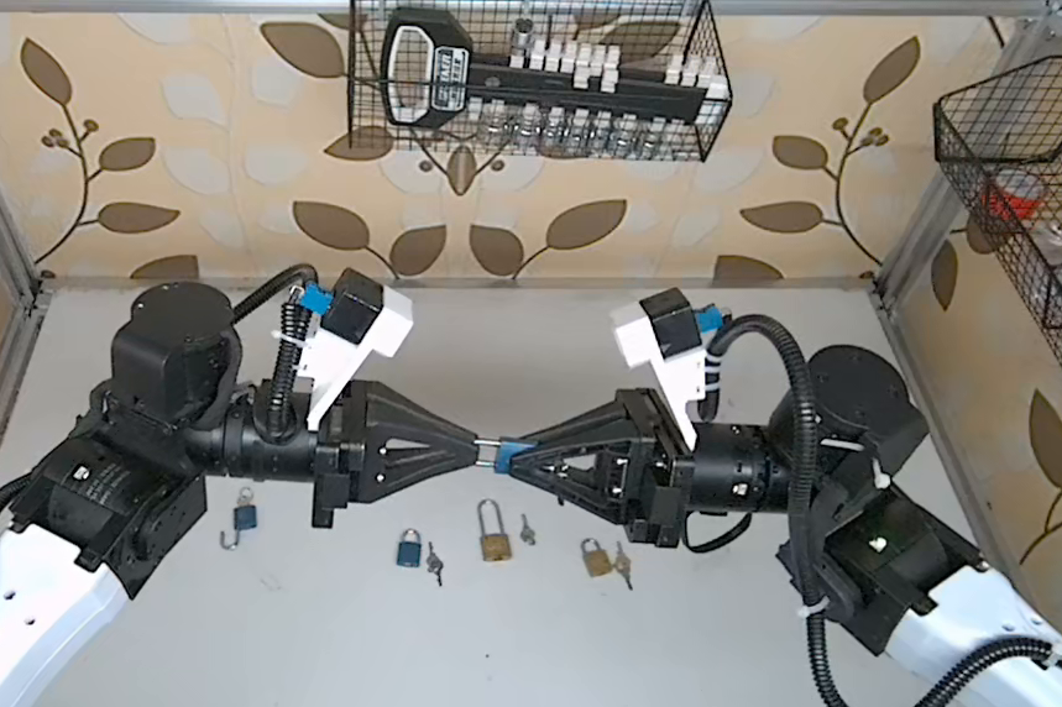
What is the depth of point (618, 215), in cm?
118.5
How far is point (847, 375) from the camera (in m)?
0.513
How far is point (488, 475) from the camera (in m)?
0.582
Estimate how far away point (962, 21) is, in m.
0.979
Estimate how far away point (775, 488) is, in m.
0.560
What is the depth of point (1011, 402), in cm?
101.5
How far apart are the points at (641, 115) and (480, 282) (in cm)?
42.7
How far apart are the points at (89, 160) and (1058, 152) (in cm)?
106.6
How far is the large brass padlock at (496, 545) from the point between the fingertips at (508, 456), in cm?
41.6
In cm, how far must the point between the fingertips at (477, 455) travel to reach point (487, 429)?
1.8
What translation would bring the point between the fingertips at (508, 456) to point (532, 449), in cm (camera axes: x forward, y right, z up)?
-1.2, 1.3, 0.6
